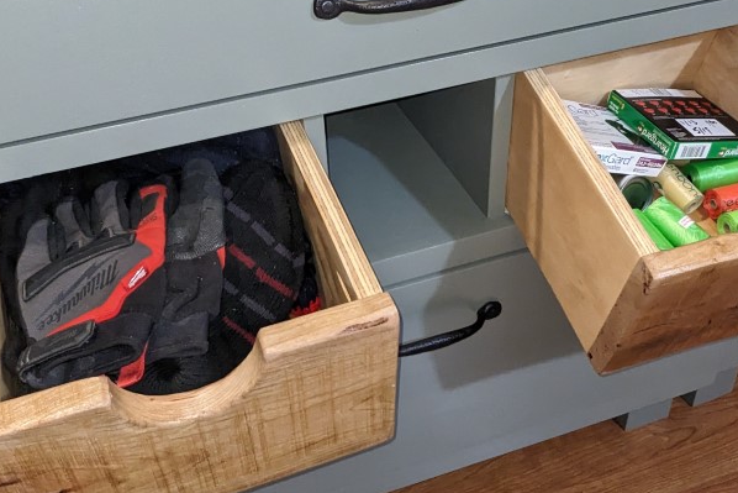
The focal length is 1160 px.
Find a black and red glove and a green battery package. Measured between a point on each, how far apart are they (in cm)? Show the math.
Black and red glove: pixel (93, 287), depth ≈ 83.9 cm
Green battery package: pixel (683, 124), depth ≈ 96.8 cm
Offset in the image plane ≈ 47.8 cm
Depth offset = 96.8 − 83.9 = 12.9 cm
Straight-line distance = √(offset in the image plane² + depth offset²) = √(47.8² + 12.9²) = 49.5 cm
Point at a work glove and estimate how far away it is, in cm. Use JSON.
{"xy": [189, 286], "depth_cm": 85.0}
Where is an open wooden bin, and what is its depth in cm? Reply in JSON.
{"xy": [188, 434], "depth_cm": 72.4}
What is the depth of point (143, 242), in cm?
86.4
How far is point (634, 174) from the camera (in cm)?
93.2
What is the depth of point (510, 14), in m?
0.895
